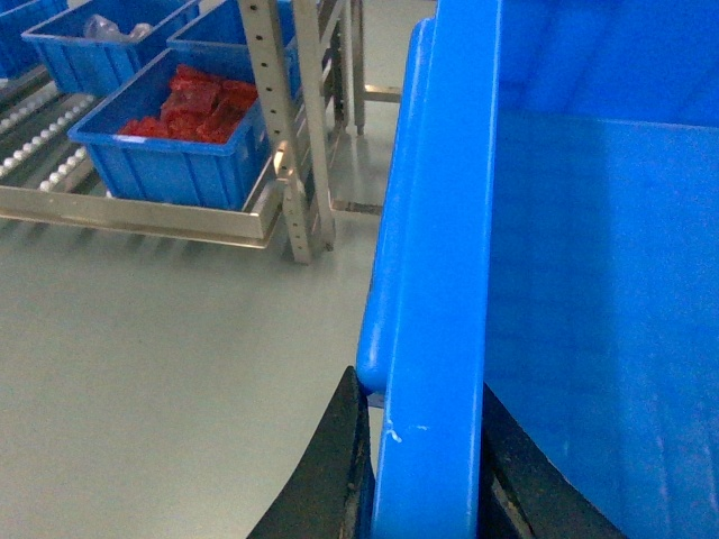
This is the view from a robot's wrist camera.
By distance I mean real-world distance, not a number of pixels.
<question>Any idea how far pixel (557, 71) is from pixel (515, 449)?</question>
<answer>Estimated: 0.248 metres.</answer>
<question>How far is pixel (515, 439) from where the picture was taken?</question>
<answer>Somewhere near 0.071 metres.</answer>
<question>I'm trying to tell which is farther from the camera, pixel (557, 71) or pixel (463, 359).</question>
<answer>That would be pixel (557, 71).</answer>
